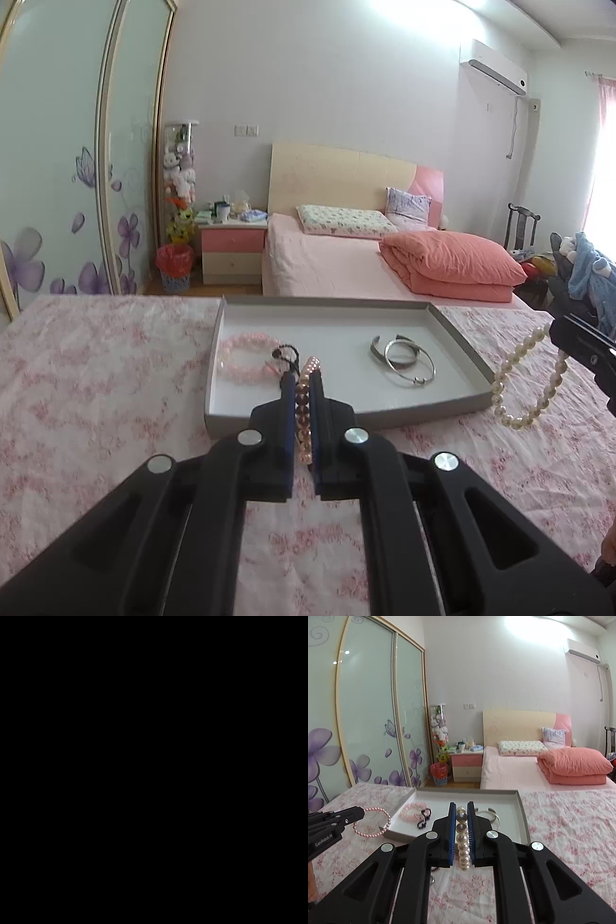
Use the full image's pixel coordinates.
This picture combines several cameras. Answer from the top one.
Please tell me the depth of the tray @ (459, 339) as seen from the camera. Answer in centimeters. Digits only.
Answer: 37.2
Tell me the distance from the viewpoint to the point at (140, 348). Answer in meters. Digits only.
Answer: 0.318
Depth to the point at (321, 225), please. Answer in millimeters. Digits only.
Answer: 1785
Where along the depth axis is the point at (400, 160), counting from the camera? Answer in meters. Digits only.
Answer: 2.113
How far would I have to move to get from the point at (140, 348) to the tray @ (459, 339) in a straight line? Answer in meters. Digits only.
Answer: 0.428
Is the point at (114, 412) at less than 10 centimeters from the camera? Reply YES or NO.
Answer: NO.
